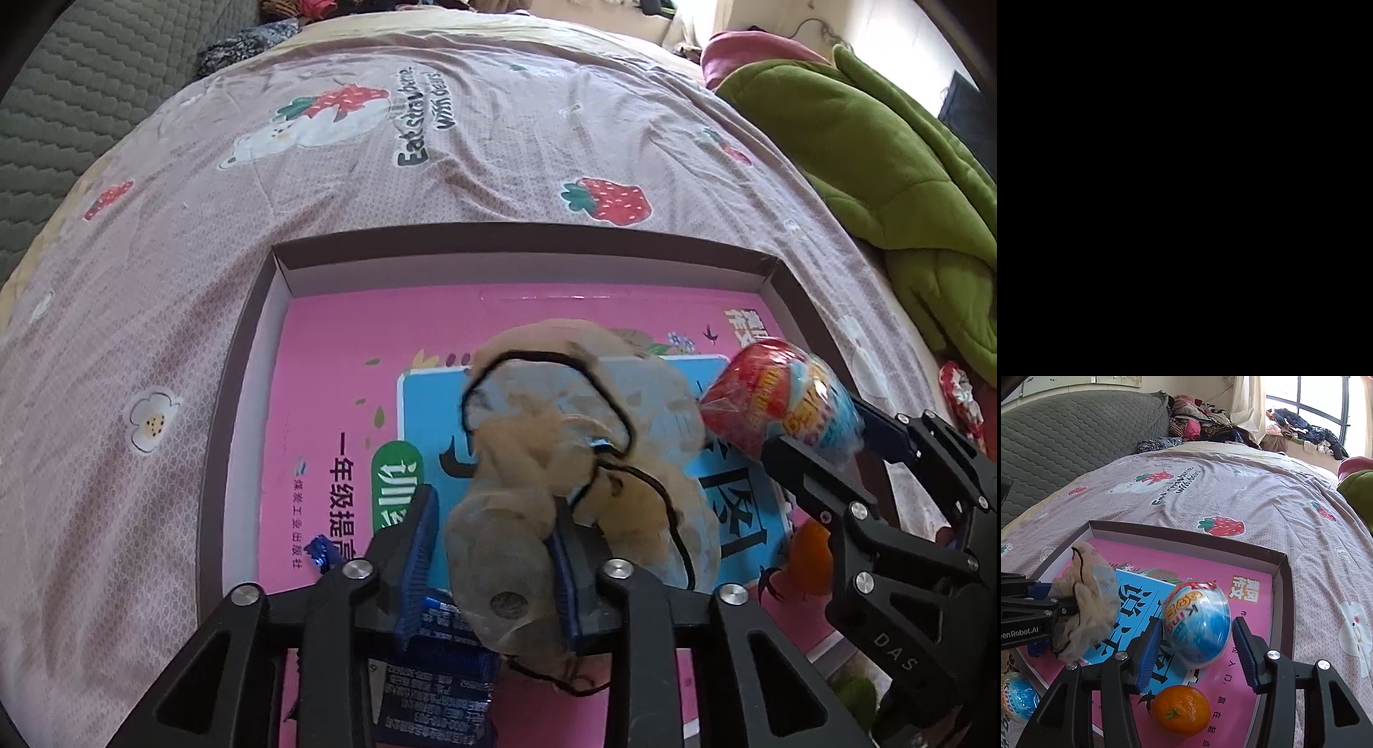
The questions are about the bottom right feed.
The foil-wrapped toy egg at <1198, 625> — how wide is it in reality?
1.8 inches
What's the distance to the brown shallow box at <1282, 582> from the camera position?
6.8 inches
Could you estimate how far the pink book at <1256, 619> is from the camera?
6.2 inches
